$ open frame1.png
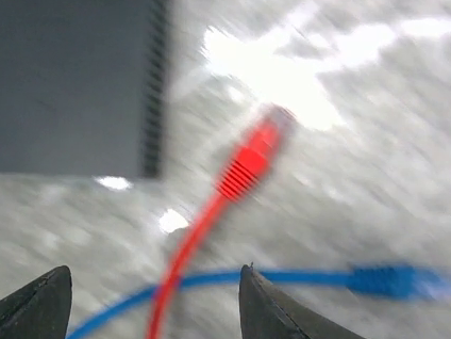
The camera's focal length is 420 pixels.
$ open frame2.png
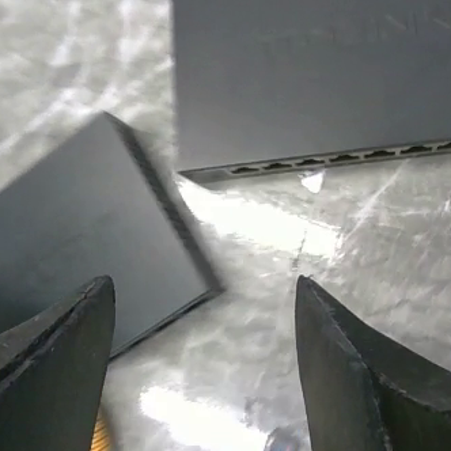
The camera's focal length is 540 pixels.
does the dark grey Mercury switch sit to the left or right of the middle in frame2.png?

right

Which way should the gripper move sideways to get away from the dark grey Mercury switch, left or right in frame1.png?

right

